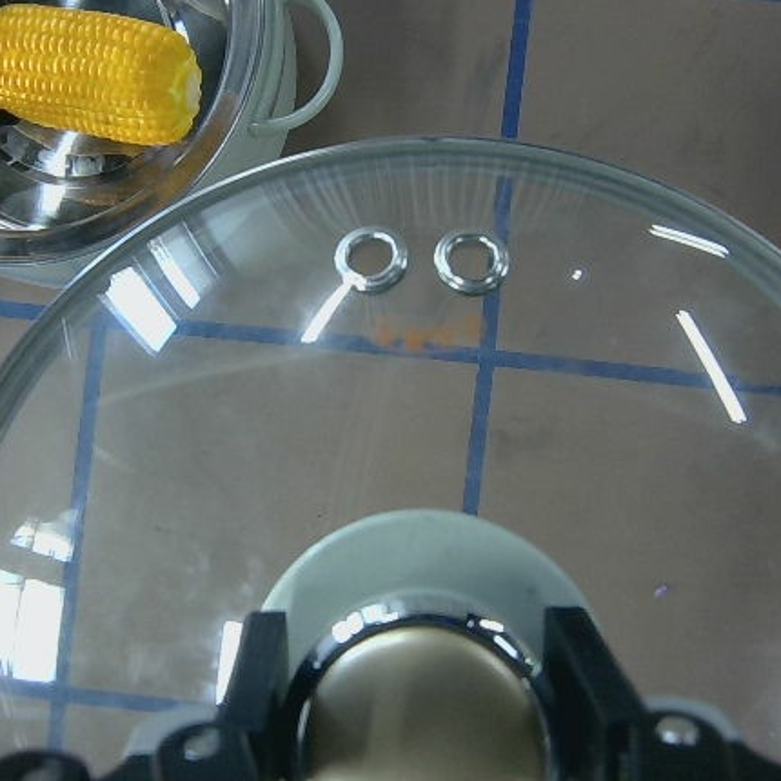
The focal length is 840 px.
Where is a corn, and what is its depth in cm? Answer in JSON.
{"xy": [98, 73], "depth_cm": 39.0}
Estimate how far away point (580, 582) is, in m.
0.49
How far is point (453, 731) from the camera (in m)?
0.13
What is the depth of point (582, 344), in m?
0.49
